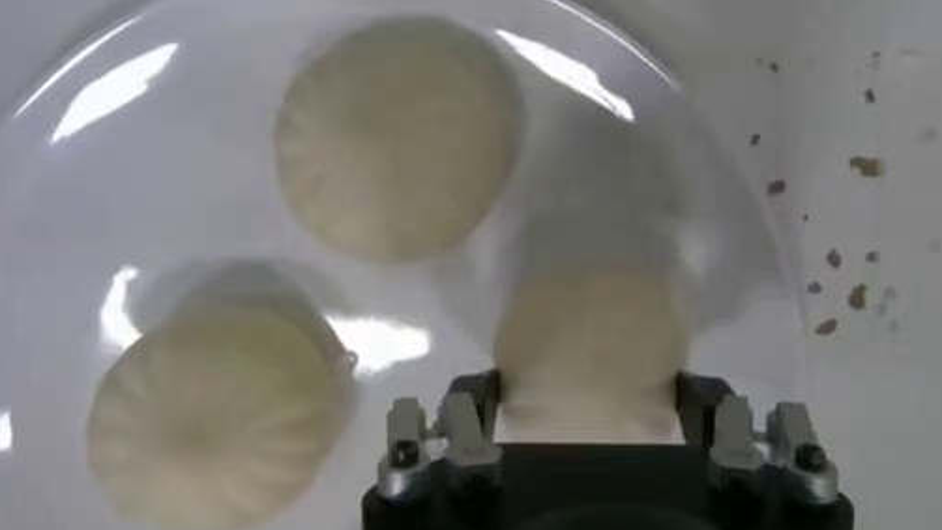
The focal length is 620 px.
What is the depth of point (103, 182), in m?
0.22
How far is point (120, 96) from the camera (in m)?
0.21
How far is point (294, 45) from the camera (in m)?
0.22
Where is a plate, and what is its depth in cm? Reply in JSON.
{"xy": [120, 212], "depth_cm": 22.4}
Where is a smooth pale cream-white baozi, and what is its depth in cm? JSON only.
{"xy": [397, 122], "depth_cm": 22.1}
